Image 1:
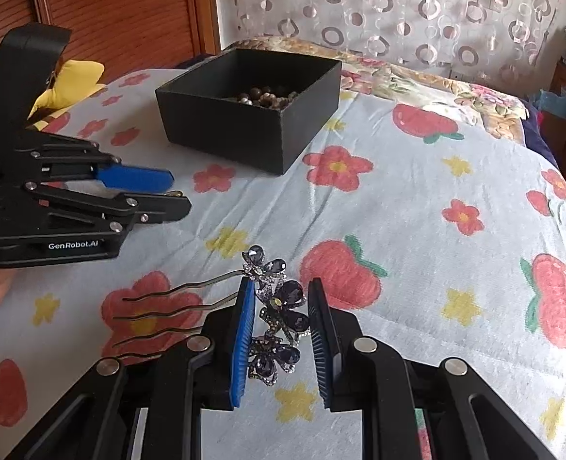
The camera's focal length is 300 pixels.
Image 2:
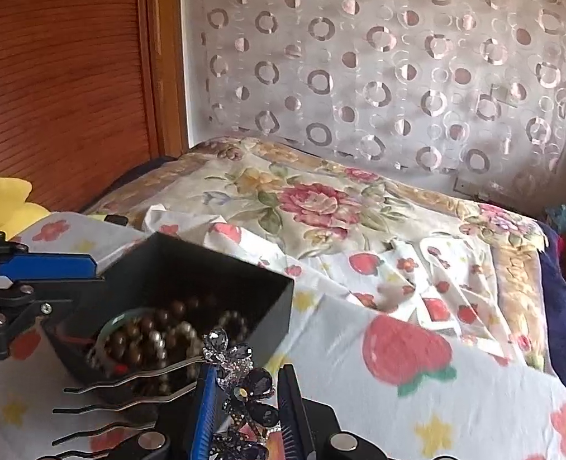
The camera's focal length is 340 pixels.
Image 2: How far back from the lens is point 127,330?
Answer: The estimated depth of point 127,330 from the camera is 23.3 centimetres.
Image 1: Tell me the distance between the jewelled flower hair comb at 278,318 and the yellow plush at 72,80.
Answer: A string stretched from the jewelled flower hair comb at 278,318 to the yellow plush at 72,80 would measure 76.2 centimetres.
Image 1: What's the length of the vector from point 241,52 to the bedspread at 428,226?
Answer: Measured in 3D, the distance from point 241,52 to the bedspread at 428,226 is 26.4 centimetres.
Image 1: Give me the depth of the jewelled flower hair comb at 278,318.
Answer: The depth of the jewelled flower hair comb at 278,318 is 12.1 centimetres.
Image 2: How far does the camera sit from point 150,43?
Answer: Along the camera's viewing axis, point 150,43 is 109.3 centimetres out.
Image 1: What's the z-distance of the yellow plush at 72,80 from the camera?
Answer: The camera sees the yellow plush at 72,80 at a depth of 52.6 centimetres.
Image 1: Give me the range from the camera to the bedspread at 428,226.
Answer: The distance between the lens and the bedspread at 428,226 is 19.2 centimetres.
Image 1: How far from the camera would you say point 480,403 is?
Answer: Point 480,403 lies at roughly 5.2 centimetres from the camera.
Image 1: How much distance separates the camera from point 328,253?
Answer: The depth of point 328,253 is 18.1 centimetres.
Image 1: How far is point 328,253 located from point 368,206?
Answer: The vector from point 328,253 to point 368,206 has a length of 5.1 centimetres.
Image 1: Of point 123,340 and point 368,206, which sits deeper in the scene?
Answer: Checking point 123,340 against point 368,206, the farther from the camera turns out to be point 368,206.
